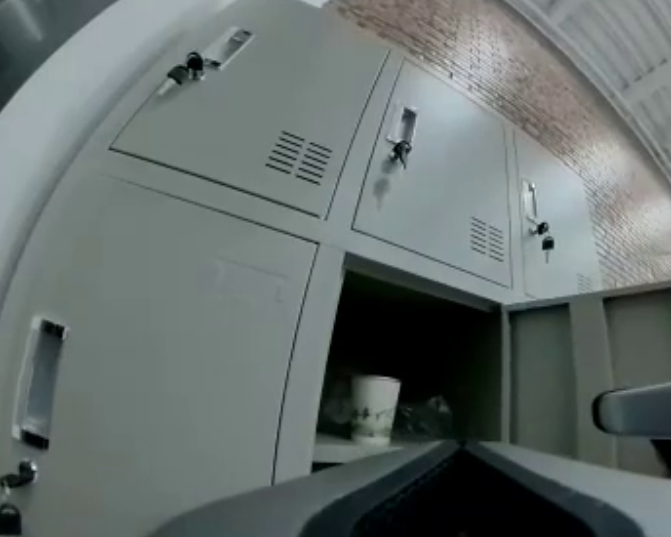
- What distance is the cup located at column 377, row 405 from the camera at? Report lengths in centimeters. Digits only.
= 36.2
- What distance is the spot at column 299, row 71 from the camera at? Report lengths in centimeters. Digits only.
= 42.0
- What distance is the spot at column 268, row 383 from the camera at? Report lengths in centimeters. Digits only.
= 27.1
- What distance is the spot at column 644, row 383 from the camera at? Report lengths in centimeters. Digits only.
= 19.3
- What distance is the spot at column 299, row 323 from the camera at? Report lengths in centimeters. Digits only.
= 29.9
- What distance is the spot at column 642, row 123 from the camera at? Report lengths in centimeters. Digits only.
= 251.1
